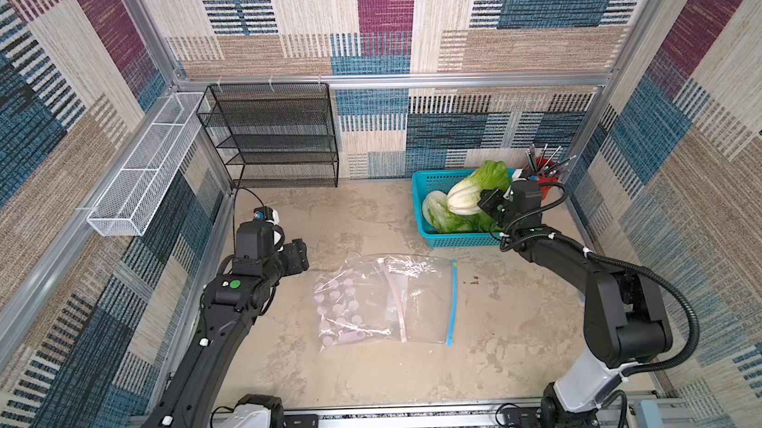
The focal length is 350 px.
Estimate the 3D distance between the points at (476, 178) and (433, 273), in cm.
29.1
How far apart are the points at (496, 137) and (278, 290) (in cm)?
84.8
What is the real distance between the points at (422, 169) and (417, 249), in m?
0.33
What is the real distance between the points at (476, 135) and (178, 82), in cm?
88.3
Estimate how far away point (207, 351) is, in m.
0.46
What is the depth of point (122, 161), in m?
0.74
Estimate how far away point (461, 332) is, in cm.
88.8
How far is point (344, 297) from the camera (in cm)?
90.0
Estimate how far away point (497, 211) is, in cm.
82.0
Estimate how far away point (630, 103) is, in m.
0.92
